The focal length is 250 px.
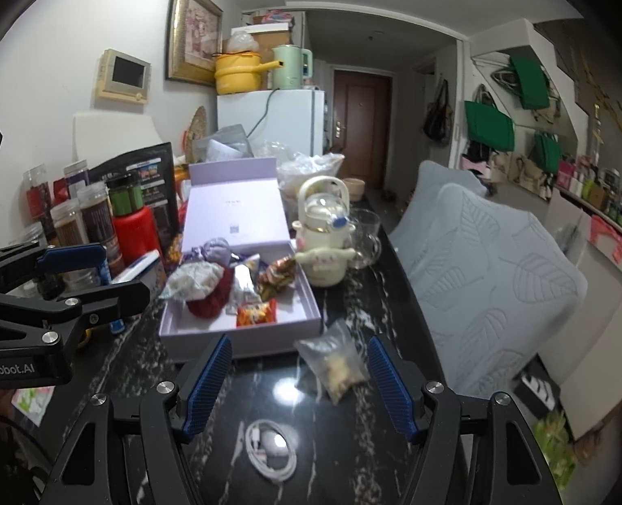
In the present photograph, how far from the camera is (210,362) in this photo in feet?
0.290

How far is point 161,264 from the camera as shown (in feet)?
1.409

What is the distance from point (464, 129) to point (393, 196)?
2057mm

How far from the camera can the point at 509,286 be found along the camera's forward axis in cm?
34.5

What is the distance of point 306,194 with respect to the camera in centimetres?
40.2

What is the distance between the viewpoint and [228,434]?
0.219 metres

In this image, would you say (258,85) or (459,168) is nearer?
(258,85)

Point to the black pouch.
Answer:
[142, 183]

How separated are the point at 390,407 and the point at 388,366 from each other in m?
0.017

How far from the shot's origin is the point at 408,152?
3021mm

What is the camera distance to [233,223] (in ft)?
1.680

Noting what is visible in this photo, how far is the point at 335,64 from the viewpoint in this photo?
301.9cm

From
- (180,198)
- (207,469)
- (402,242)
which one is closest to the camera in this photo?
(207,469)

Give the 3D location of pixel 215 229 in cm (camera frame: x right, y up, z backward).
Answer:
(-19.9, 5.1, -49.7)

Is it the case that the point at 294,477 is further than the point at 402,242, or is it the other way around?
the point at 402,242

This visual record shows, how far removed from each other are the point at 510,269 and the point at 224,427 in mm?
521

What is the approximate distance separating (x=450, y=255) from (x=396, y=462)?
0.448 metres

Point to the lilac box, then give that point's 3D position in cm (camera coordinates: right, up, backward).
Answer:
[241,332], at (-8.9, -10.2, -29.9)

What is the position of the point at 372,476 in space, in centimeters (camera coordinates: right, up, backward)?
(6.9, -23.5, -18.1)
